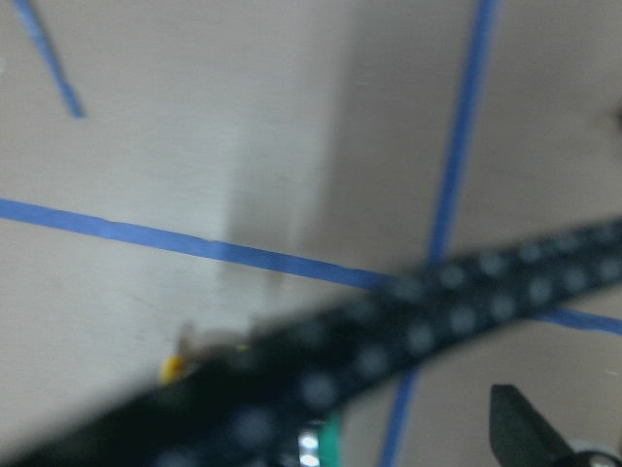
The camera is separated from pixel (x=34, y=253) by 23.7 centimeters.
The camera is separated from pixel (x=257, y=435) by 14.6 centimeters.
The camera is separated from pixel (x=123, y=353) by 24.9 centimeters.
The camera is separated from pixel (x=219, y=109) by 22.7 centimeters.
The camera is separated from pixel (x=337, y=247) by 24.2 centimeters.
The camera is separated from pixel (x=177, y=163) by 23.1 centimeters.
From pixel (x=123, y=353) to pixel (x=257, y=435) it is 13.4 centimeters.
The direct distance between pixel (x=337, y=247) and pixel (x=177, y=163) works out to 9.4 centimeters.
